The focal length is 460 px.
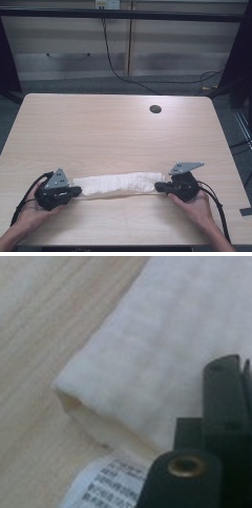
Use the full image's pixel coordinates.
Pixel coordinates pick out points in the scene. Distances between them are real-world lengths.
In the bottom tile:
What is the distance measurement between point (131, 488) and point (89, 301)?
2.85 inches

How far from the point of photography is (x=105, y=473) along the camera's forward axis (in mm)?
100

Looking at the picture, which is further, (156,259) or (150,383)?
(156,259)

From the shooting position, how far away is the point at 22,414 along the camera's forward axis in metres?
0.135

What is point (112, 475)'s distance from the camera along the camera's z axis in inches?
3.90

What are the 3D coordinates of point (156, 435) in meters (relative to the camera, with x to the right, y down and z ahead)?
(0.007, 0.011, 0.098)

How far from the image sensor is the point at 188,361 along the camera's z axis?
0.108 m

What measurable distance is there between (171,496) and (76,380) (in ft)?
0.176

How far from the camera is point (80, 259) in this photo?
15.7 centimetres

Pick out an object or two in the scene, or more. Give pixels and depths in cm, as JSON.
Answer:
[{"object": "printed label", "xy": [99, 494], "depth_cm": 9.7}]

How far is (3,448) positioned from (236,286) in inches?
3.06

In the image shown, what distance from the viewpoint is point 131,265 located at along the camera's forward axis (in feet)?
0.501

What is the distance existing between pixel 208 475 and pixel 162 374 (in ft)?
0.135

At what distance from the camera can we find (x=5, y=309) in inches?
6.02

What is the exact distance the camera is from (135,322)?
11.7cm

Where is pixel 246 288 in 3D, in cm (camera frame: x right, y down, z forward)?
(3.4, -2.6, 12.5)
